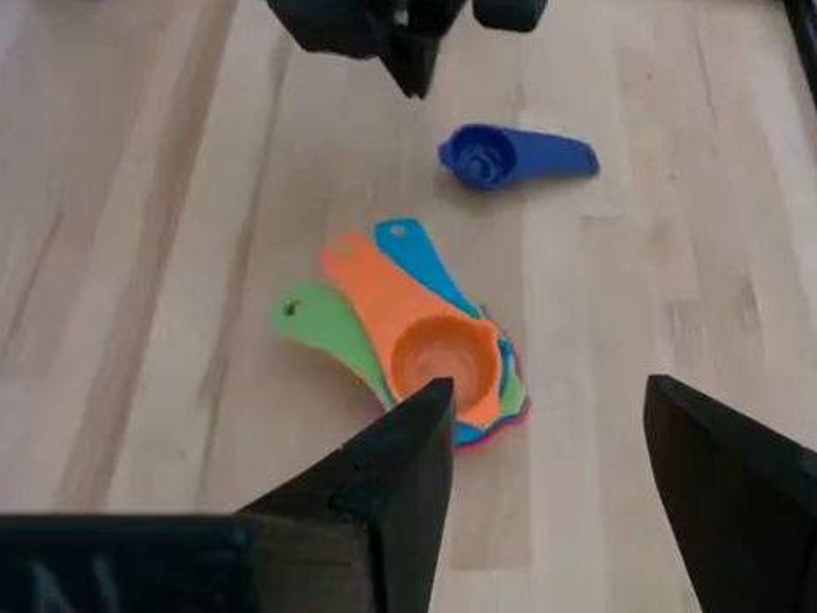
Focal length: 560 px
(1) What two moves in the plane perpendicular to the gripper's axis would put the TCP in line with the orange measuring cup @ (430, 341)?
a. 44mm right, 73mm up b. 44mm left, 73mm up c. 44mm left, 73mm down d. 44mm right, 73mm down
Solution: c.
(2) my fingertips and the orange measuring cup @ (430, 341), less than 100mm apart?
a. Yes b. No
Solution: b.
